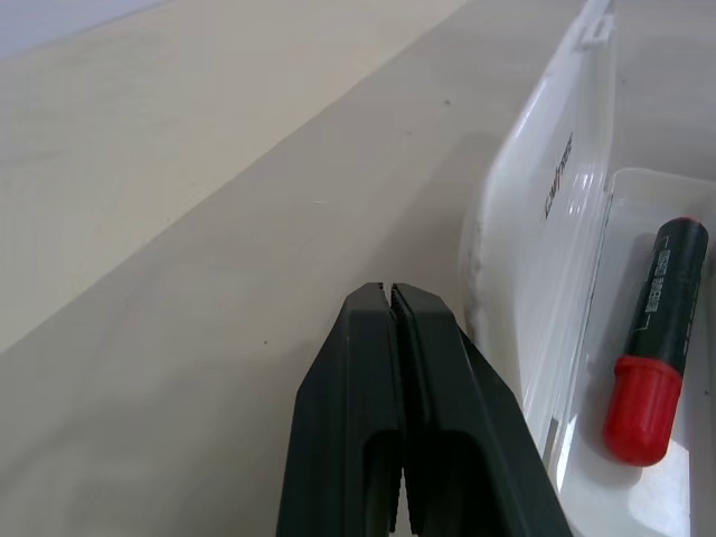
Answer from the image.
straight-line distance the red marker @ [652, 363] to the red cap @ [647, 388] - 10 millimeters
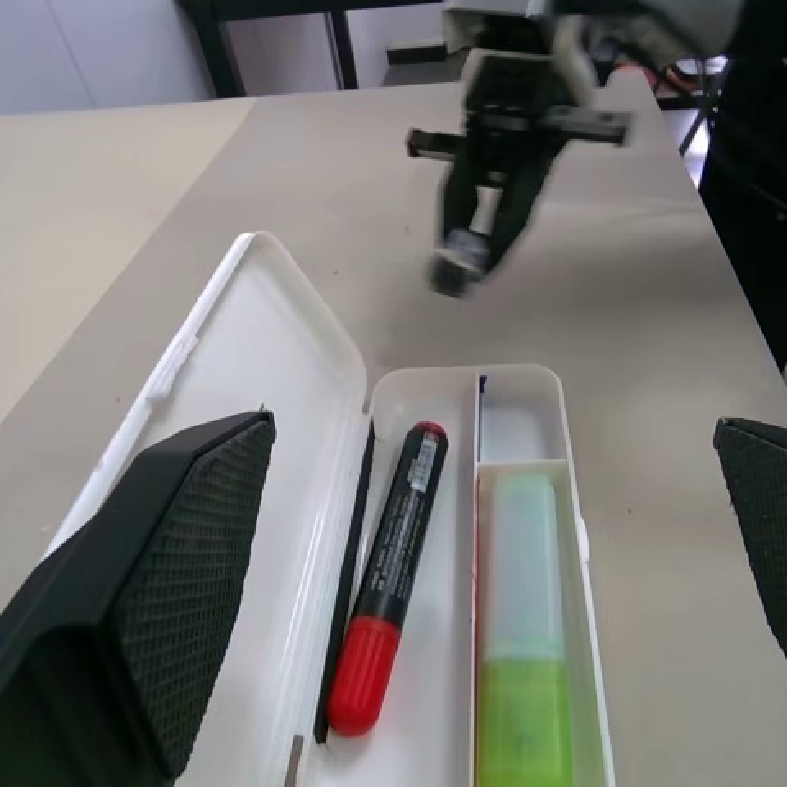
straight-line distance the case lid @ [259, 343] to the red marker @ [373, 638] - 113 millimeters
